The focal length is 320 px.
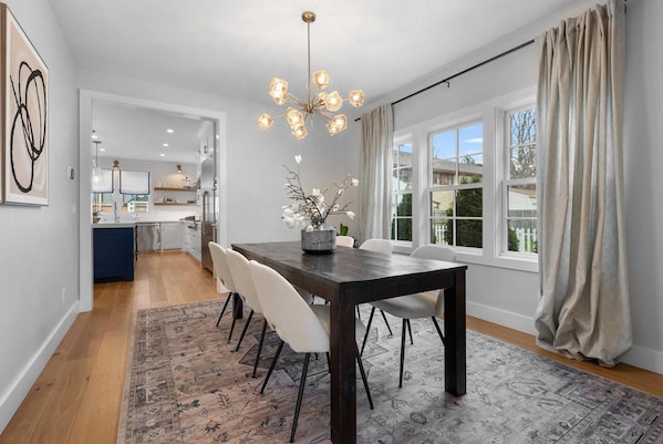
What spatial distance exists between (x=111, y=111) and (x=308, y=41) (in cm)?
414

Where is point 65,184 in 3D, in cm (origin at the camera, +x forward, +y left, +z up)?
(300, 250, 36)

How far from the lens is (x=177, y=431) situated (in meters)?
1.54

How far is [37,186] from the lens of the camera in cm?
206

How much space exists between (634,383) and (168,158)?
33.8 feet

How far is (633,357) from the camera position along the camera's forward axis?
7.42 ft

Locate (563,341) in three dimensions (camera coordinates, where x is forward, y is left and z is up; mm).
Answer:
(2423, -1726, -887)

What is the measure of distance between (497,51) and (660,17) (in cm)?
113

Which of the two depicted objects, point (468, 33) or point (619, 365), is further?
point (468, 33)

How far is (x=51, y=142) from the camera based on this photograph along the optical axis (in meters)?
2.53

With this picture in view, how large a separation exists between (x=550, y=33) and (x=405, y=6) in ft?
3.84

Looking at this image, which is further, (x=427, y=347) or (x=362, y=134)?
(x=362, y=134)

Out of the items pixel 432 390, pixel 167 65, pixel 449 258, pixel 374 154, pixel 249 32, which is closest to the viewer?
pixel 432 390

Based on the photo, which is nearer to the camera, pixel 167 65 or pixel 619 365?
pixel 619 365

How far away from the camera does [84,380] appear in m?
2.05

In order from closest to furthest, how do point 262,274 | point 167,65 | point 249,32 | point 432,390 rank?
point 262,274
point 432,390
point 249,32
point 167,65

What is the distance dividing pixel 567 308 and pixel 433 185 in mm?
1907

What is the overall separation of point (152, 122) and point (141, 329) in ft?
14.1

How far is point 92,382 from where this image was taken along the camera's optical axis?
2.02m

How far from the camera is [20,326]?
183cm

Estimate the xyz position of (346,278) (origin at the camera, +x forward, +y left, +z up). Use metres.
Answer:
(1.52, -0.07, -0.26)

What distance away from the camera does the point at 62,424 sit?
1.61m

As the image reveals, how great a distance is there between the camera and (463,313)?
1889mm
